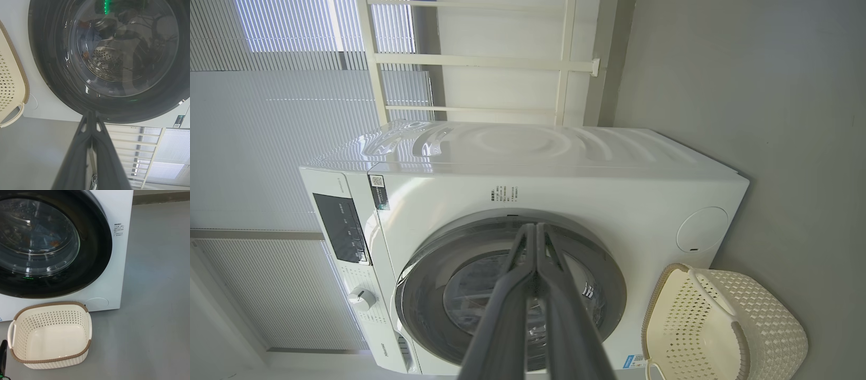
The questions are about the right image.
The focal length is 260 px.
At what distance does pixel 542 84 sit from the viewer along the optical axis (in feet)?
3.706

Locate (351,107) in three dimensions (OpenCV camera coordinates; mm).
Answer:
(-811, -376, 1179)

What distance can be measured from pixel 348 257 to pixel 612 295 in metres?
0.523

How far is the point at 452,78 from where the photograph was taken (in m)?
1.101

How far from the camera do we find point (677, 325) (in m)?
0.576

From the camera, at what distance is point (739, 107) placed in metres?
0.502

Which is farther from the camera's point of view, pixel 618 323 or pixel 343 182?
pixel 618 323

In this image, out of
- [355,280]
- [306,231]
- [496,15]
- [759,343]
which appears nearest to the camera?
[759,343]

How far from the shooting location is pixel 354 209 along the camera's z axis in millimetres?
436

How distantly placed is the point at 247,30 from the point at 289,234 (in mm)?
1047

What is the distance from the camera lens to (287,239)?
4.800ft

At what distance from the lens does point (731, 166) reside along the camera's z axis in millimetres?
511

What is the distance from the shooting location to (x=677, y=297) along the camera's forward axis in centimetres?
54.8

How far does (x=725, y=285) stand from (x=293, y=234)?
1.959 meters

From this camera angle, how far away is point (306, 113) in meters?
1.176

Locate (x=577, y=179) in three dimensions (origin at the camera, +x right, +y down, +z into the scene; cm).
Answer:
(8.4, -1.6, 43.1)

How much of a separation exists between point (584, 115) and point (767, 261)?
0.910m

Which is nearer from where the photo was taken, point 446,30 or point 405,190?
point 405,190

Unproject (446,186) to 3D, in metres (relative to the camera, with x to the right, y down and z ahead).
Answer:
(-0.132, -0.003, 0.427)

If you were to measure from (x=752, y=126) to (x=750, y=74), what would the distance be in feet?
0.333

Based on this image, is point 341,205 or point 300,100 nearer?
point 341,205

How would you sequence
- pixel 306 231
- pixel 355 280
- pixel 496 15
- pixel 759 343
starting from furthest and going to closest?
1. pixel 306 231
2. pixel 496 15
3. pixel 355 280
4. pixel 759 343

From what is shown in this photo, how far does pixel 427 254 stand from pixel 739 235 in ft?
1.944
